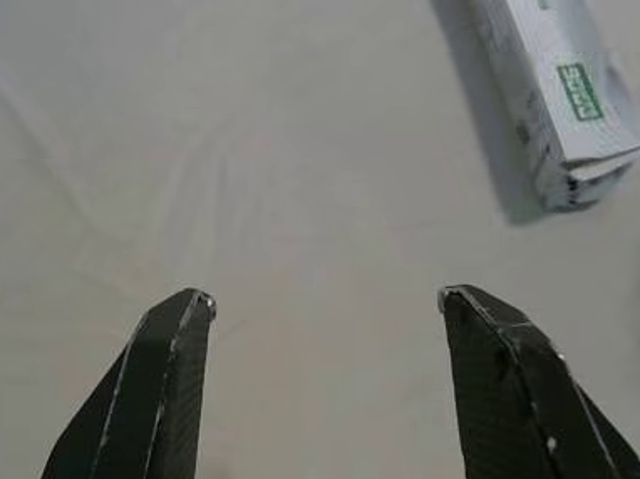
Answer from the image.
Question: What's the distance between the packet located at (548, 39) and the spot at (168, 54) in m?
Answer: 0.161

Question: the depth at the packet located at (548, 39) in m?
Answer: 0.258

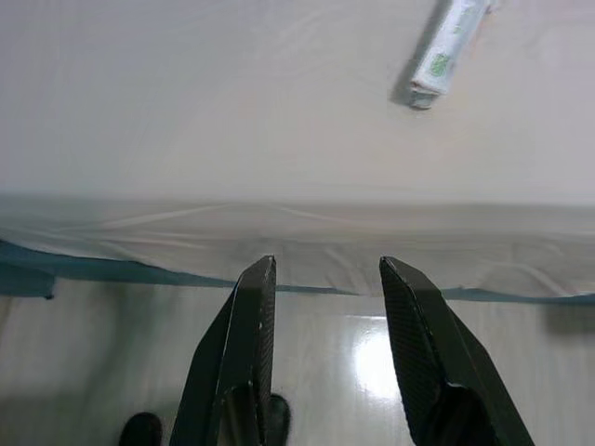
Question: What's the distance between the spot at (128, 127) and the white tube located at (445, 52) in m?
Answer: 0.310

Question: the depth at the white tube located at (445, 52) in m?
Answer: 0.338

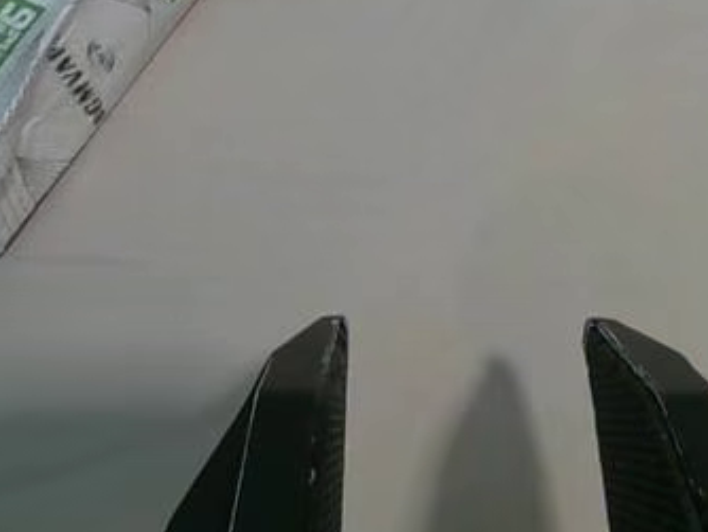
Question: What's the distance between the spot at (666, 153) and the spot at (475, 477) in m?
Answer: 0.073

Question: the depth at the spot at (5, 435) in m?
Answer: 0.150

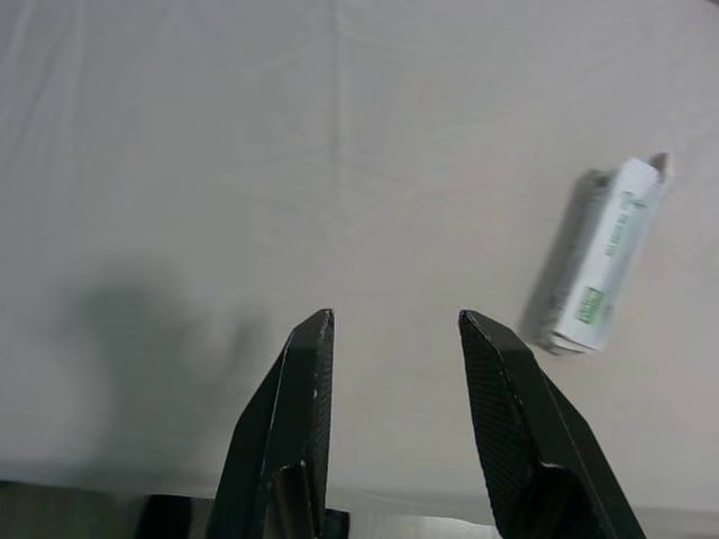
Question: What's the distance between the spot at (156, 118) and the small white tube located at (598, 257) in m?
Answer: 0.368

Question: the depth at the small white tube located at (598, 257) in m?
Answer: 0.305

